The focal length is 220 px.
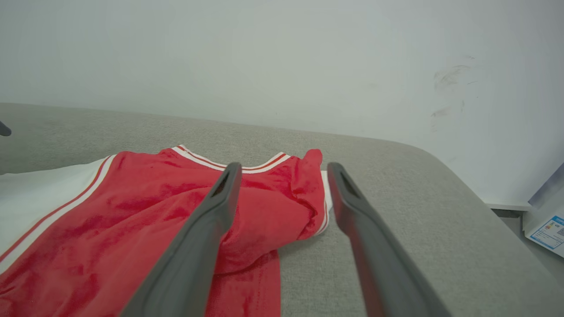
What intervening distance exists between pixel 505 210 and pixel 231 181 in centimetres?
110.9

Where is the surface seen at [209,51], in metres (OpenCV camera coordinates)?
(-0.171, -0.253, 0.510)

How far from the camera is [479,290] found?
0.624 feet

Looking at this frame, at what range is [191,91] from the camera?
0.563 m

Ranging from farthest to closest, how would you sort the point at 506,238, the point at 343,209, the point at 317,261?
the point at 506,238 > the point at 317,261 > the point at 343,209

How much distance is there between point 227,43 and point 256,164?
13.85 inches

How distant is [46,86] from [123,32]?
0.309m

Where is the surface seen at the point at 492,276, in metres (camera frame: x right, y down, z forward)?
(0.214, 0.121, 0.205)

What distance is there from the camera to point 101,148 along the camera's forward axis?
0.294 metres

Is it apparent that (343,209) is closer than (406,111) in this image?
Yes

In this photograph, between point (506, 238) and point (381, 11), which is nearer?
point (506, 238)

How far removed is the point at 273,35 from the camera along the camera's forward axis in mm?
489

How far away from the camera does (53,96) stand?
1.915 feet

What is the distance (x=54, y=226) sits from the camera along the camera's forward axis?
0.174 meters

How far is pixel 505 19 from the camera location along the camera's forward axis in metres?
0.449

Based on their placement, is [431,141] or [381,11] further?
[431,141]

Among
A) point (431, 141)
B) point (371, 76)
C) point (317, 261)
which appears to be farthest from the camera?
point (431, 141)

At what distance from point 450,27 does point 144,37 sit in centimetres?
70.5

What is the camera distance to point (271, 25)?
47.8 centimetres

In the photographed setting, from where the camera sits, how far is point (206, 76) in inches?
21.30

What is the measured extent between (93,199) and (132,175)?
4.4 centimetres

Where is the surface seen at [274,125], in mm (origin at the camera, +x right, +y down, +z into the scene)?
(-18, -88, 604)

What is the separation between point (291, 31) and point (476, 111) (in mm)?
540
